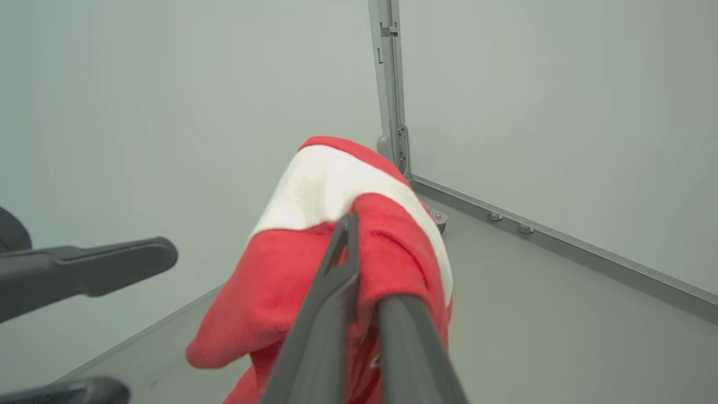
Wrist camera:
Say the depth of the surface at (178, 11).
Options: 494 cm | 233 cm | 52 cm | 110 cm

52 cm

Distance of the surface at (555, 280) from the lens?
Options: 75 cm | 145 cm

75 cm

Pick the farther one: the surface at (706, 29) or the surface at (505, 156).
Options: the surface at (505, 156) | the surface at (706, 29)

the surface at (505, 156)

